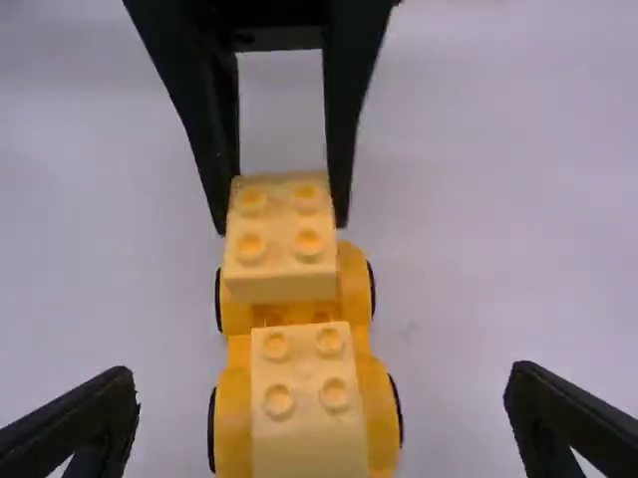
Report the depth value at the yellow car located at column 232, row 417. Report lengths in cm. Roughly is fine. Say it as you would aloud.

eleven centimetres

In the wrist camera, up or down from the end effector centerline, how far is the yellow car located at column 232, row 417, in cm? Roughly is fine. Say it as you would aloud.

down: two centimetres

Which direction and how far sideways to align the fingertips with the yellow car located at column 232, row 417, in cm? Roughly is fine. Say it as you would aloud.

left: three centimetres

